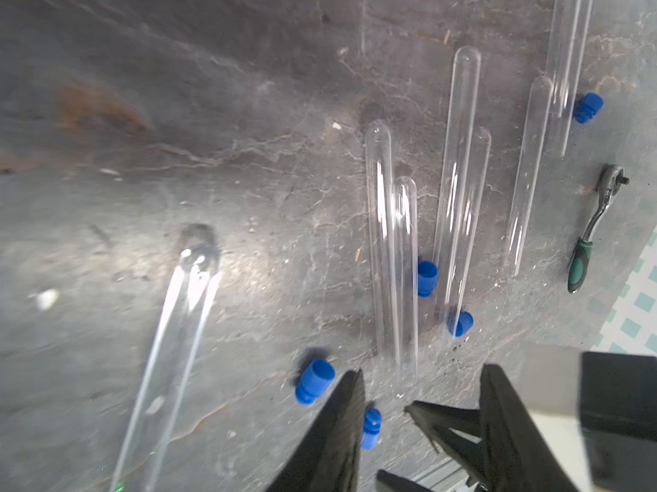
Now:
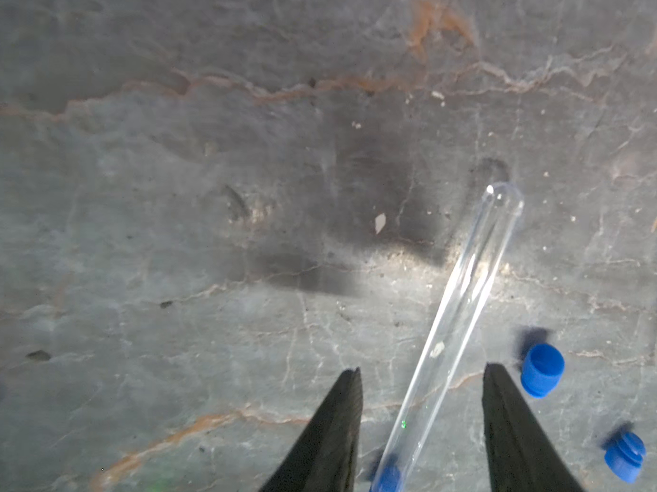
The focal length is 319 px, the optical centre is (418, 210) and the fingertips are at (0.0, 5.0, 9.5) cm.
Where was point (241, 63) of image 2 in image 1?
out of view
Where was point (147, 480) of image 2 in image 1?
out of view
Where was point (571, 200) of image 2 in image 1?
[281, 247]
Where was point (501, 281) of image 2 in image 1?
[223, 324]
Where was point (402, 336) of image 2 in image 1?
[104, 406]
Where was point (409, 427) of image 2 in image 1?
out of view
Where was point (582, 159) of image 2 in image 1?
[284, 215]
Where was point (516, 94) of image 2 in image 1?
[205, 169]
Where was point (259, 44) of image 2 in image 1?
out of view
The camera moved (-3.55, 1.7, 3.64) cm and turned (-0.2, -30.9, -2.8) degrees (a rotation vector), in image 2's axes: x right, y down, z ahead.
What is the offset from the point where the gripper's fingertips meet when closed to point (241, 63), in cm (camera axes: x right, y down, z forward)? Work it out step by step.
Same point in image 1: out of view, so can't triangulate
Estimated depth ≈ 8.1 cm
Right of the camera ≈ -4.5 cm
Down from the camera ≈ -3.5 cm
Offset = (right, down, depth) − fingertips = (-4.5, -3.5, 8.1) − (0.0, 5.0, 9.5) = (-4.5, -8.5, -1.4) cm
Is that point where the fingertips would close? no
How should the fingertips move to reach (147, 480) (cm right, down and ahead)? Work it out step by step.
Same point in image 1: out of view, so can't triangulate
Estimated depth ≈ 13.1 cm
Right of the camera ≈ -11.2 cm
Down from the camera ≈ 10.4 cm
Offset = (right, down, depth) − fingertips = (-11.2, 10.4, 13.1) − (0.0, 5.0, 9.5) = (-11.2, 5.4, 3.6) cm
Is that point where the fingertips would close? no
